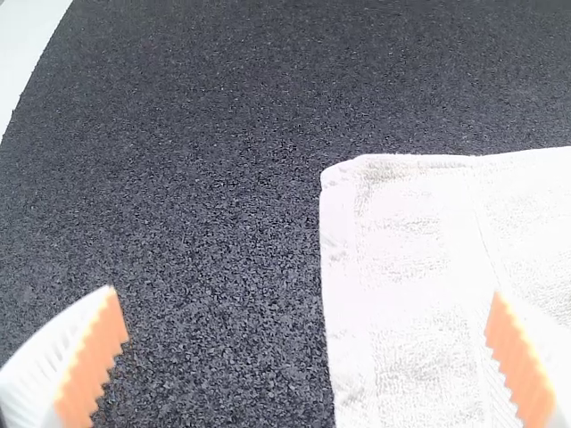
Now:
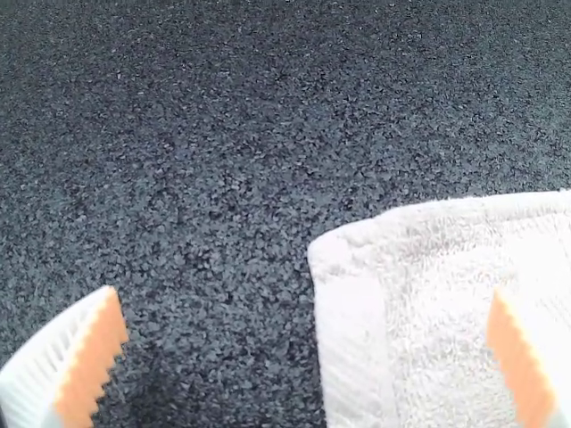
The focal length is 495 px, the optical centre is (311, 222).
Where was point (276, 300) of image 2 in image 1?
[301, 196]
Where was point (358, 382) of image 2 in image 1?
[337, 234]
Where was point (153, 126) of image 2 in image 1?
[242, 114]
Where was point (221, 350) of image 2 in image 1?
[270, 217]
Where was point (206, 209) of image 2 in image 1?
[270, 155]
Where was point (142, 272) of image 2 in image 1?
[232, 182]
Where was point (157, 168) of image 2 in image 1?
[244, 135]
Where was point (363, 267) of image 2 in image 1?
[346, 180]
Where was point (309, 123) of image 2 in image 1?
[329, 117]
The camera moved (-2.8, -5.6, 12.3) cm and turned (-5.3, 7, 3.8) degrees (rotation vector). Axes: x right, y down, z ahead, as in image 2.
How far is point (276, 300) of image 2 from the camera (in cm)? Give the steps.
In image 1: (301, 196)
Lens distortion: small
Corrected for the turn = (301, 196) rotated by (5.3, -7, -3.8) degrees = (236, 152)
Shift in y = 152 − 300 = -148 px
Pixels from centre = 152 − 222 = -70 px
Depth = (focal length × move down − pixels from centre × move ahead) / shift = (495 × (-5.6) − (-70) × 12.3) / (-148) = (-2772 − (-861)) / (-148) = -1911 / (-148) = 12.9 cm
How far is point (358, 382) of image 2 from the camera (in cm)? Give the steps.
In image 1: (337, 234)
Lens distortion: too large to triangulate
Depth ≈ 11.6 cm
